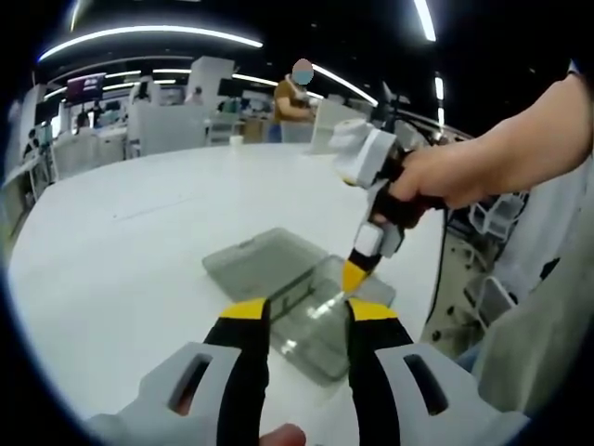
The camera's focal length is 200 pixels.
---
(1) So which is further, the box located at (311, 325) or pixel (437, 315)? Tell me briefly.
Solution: Looks like pixel (437, 315).
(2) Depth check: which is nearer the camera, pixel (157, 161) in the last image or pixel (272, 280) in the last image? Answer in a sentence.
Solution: Pixel (272, 280) in the last image sits closer.
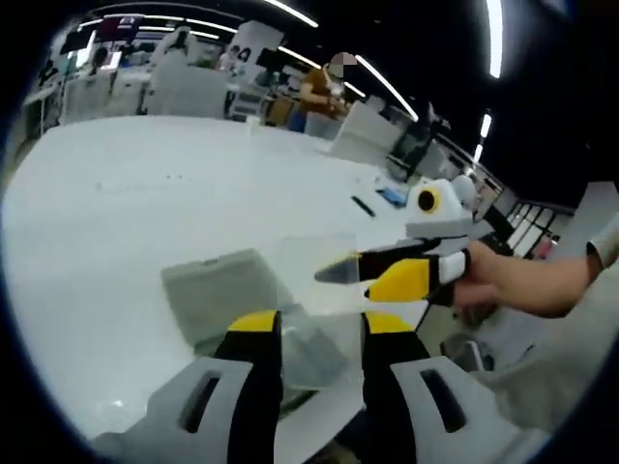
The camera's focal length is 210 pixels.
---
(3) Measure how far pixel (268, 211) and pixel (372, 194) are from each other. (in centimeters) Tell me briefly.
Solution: 61.9 centimetres
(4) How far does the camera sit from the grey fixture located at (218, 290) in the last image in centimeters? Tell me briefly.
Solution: Roughly 26.0 centimetres from the viewpoint.
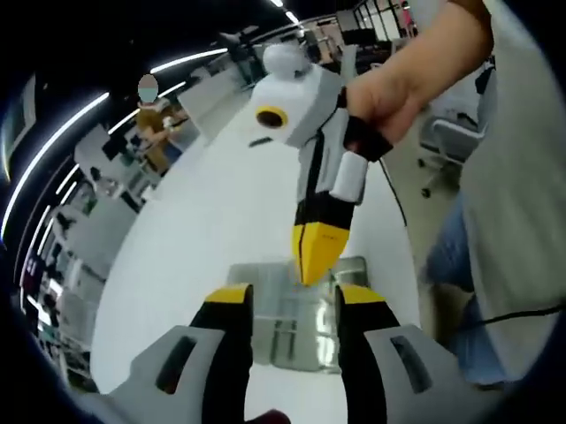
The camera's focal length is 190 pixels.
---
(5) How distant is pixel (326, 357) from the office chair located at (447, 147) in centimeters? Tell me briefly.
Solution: Roughly 116.1 centimetres in a straight line.
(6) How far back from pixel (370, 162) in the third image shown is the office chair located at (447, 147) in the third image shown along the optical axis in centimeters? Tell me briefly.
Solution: 33.8 centimetres behind.
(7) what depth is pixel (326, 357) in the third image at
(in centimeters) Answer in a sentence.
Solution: I'd say 19.8 centimetres.
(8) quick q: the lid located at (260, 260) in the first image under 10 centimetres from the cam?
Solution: no
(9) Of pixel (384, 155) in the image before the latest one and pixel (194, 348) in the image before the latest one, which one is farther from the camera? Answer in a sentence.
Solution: Pixel (384, 155) in the image before the latest one is farther.
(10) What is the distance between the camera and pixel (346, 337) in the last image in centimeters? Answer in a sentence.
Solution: It's roughly 6.5 centimetres from the lens.
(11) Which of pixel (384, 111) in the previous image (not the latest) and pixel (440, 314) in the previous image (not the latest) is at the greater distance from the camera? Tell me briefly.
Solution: Looks like pixel (384, 111) in the previous image (not the latest).
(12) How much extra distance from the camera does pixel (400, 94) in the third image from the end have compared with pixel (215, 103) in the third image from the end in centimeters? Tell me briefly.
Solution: 61.8 centimetres behind.
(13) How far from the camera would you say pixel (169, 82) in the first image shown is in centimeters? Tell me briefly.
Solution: About 285.1 centimetres.
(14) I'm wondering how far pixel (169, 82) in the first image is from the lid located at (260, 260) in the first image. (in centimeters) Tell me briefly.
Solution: Roughly 499.5 centimetres.
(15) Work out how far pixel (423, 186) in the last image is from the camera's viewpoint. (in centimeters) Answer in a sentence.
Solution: Its depth is about 116.3 centimetres.
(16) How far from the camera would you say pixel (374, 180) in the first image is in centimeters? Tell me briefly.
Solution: Approximately 19.5 centimetres.
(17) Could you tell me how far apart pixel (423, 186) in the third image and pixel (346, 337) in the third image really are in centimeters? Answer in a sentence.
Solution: I get 148.1 centimetres.
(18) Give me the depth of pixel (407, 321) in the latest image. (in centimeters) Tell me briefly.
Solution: About 19.1 centimetres from the camera.
